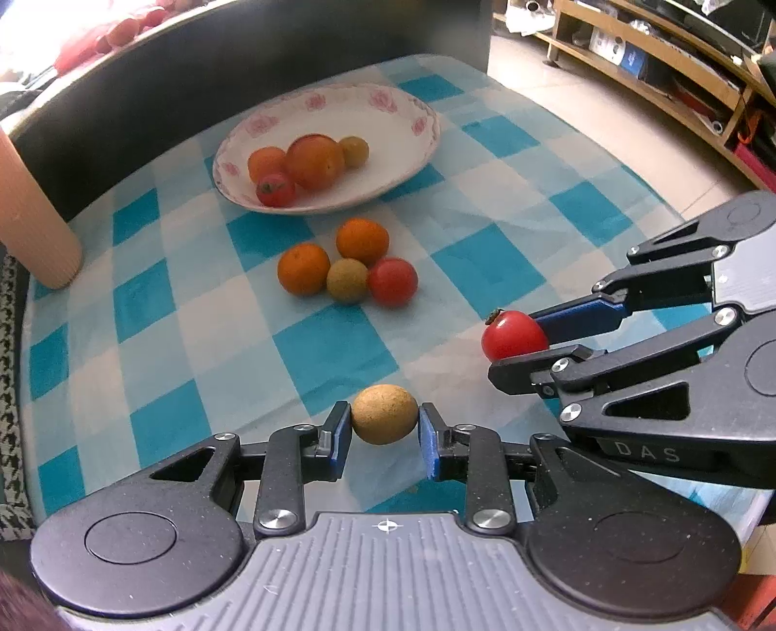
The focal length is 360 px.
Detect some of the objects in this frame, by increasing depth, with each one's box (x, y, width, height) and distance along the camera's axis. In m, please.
1. orange fruit: [277, 243, 53, 53], 0.207 m
2. orange fruit: [336, 217, 53, 49], 0.212 m
3. orange fruit: [285, 134, 60, 57], 0.233 m
4. orange fruit: [247, 147, 39, 36], 0.241 m
5. white floral plate: [213, 84, 227, 130], 0.278 m

